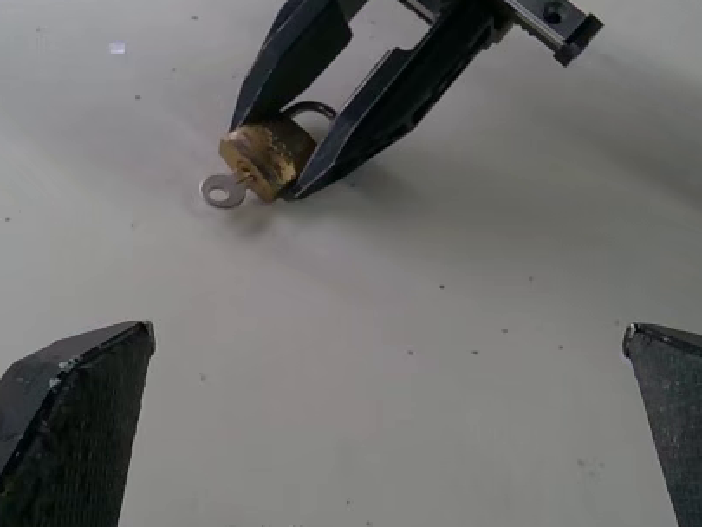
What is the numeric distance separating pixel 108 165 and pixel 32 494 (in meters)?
0.157

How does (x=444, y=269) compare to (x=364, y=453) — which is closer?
(x=364, y=453)

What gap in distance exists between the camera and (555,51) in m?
0.184

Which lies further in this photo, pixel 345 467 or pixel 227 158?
pixel 227 158

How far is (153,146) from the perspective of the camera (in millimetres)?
211

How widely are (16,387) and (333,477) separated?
10.0 cm

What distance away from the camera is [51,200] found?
7.59 inches

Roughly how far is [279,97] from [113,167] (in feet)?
0.181

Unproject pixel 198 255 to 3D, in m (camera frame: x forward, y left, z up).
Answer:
(0.191, 0.043, 0.002)

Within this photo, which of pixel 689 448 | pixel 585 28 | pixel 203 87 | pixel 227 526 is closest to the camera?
pixel 689 448

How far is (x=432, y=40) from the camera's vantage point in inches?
7.72

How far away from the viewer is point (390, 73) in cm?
19.8

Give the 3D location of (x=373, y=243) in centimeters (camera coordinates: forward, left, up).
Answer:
(20.5, -0.7, 0.6)

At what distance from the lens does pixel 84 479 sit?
7.3 centimetres

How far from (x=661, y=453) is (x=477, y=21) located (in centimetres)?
14.0

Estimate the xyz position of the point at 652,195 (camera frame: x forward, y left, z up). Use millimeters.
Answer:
(241, -104, 24)

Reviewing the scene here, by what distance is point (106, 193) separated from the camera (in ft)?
0.650

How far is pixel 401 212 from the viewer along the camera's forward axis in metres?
0.214

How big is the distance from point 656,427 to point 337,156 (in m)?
0.127

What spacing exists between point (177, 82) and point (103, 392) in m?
0.169

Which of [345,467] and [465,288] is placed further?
[465,288]

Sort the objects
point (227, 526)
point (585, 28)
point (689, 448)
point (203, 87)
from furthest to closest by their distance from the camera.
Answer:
point (203, 87) → point (585, 28) → point (227, 526) → point (689, 448)

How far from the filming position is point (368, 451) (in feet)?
0.543
